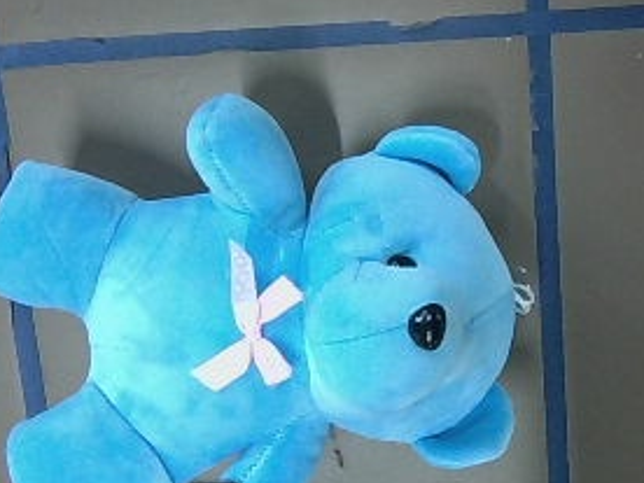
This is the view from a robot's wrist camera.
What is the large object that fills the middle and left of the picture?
It is a blue plush teddy bear.
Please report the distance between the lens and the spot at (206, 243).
approx. 433 millimetres
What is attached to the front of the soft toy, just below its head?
A pale pink ribbon bow.
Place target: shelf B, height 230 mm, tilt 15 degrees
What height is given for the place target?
230 mm
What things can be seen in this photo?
A blue teddy bear with a pale pink bow lies on a grey surface marked with blue lines.
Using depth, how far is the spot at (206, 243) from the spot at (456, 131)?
approx. 111 millimetres
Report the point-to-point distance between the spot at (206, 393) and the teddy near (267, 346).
approx. 30 millimetres
